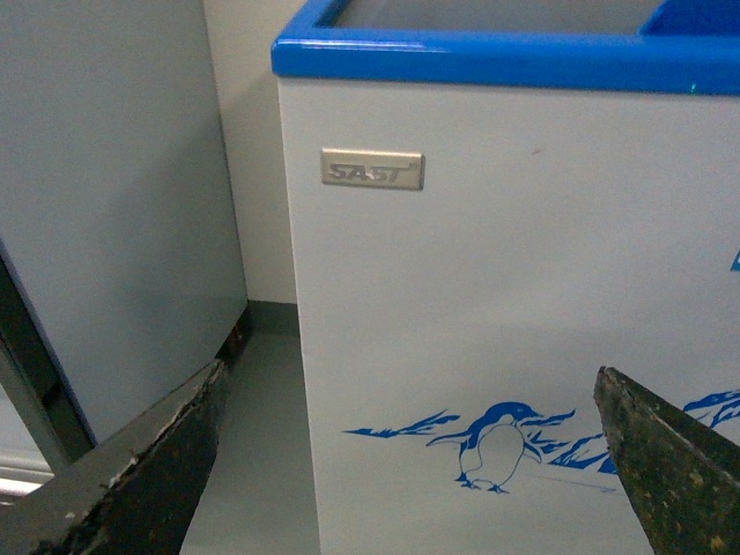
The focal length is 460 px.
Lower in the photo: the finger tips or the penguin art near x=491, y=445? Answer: The penguin art near x=491, y=445.
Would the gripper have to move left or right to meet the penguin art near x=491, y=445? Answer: Right.
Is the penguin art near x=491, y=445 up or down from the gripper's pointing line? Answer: Down.
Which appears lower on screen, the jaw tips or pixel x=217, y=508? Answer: Pixel x=217, y=508.
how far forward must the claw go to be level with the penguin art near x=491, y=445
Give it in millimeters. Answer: 218 millimeters.
